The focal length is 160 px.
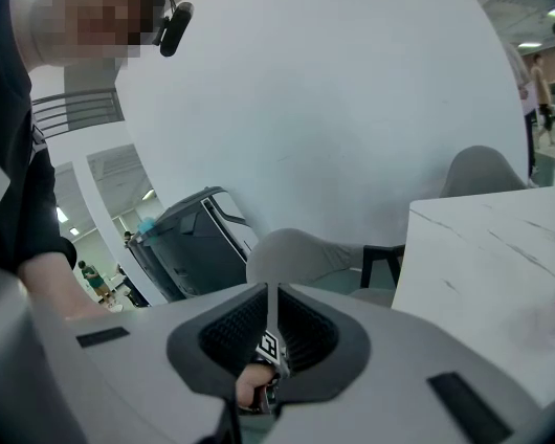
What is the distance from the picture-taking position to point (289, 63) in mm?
735

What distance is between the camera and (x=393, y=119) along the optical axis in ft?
2.308

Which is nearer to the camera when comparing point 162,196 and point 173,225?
point 173,225

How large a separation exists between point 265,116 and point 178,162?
116.8cm

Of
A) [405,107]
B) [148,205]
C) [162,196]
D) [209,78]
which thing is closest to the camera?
[405,107]

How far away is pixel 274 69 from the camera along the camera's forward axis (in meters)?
0.784

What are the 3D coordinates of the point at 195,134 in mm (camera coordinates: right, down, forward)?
(-783, -821, 1260)

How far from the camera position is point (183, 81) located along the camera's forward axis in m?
1.015

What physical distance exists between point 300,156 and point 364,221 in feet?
2.180

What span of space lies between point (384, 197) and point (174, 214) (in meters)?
1.325

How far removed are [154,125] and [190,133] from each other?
0.710 meters

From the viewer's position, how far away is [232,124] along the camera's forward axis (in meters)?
1.091

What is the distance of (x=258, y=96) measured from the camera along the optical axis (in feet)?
3.022

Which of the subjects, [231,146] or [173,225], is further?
[231,146]

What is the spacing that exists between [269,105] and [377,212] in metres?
1.065

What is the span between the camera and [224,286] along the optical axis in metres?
0.991

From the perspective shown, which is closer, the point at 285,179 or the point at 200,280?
the point at 200,280

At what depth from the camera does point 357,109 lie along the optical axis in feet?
2.482

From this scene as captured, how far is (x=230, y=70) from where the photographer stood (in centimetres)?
86.7

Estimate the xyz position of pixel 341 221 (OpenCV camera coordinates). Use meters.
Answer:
(0.485, 0.001, 1.148)

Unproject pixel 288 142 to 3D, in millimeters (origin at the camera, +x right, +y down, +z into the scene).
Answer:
(79, -551, 1021)

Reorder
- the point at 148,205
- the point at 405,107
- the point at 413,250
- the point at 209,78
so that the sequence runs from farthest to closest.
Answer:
the point at 148,205, the point at 209,78, the point at 405,107, the point at 413,250

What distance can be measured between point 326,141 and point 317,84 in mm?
376
